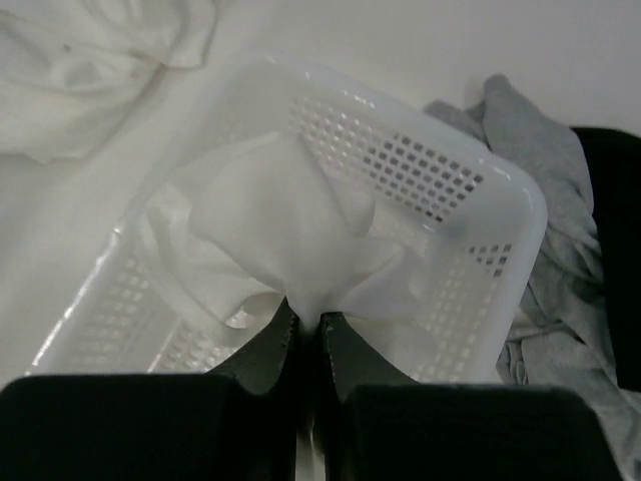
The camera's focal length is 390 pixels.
The 3D distance between the spot at pixel (x=63, y=368) and the spot at pixel (x=171, y=338) comes to 10.1 cm.
The 3D distance between the spot at pixel (x=407, y=116) and the spot at pixel (x=59, y=17) comes to 30.0 cm.
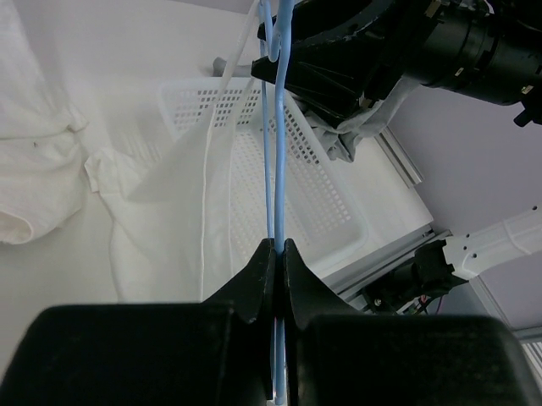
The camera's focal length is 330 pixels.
The 3D distance between the spot at pixel (x=473, y=276) and the spot at pixel (x=85, y=280) comes to 57.0 cm.
The 3D distance between the spot at pixel (x=117, y=37) and the spot at pixel (x=153, y=122) comes to 20.0 cm.
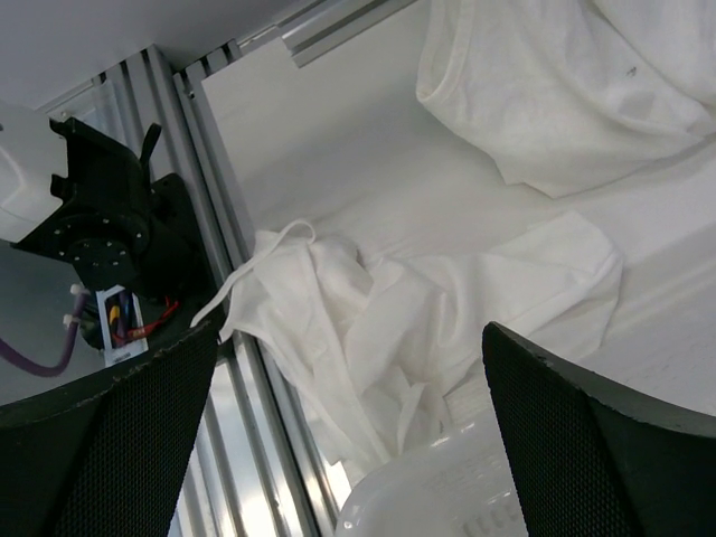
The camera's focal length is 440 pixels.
The 3D distance between the spot at pixel (x=267, y=208) and the spot at pixel (x=704, y=246) comes to 33.4 cm.
The 3D distance between the spot at pixel (x=549, y=260) and the spot at pixel (x=113, y=477) comes to 29.3 cm.
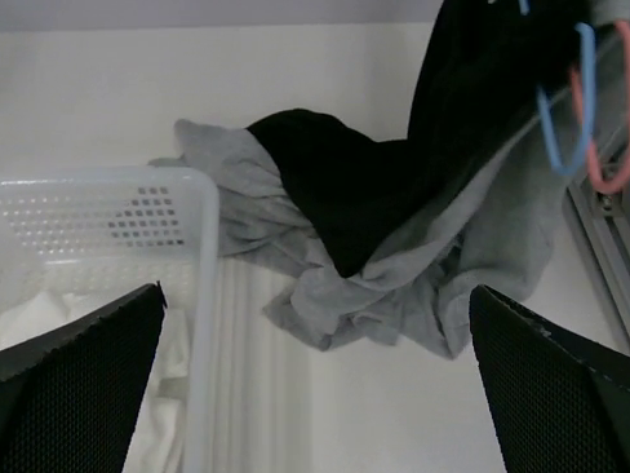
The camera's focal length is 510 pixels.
The 3D distance between the spot at pixel (x=288, y=193) and the spot at pixel (x=292, y=181) comes to 1.6 cm.
The 3D distance between the spot at pixel (x=611, y=3) and the spot at pixel (x=209, y=83) comes to 54.7 cm.
